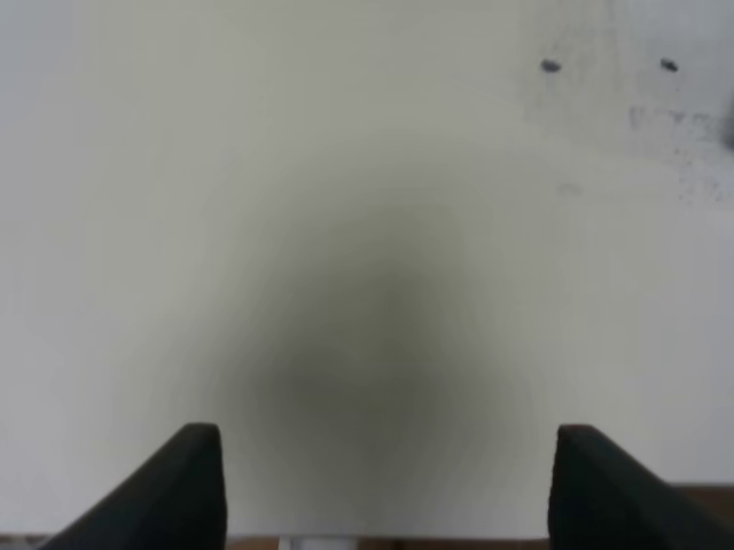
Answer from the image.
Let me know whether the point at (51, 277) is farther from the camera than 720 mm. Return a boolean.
False
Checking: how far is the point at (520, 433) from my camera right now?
It's about 31.8 cm away.
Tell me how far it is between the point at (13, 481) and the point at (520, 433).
It comes to 22.0 cm.
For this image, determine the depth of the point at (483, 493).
30.7 cm or so.
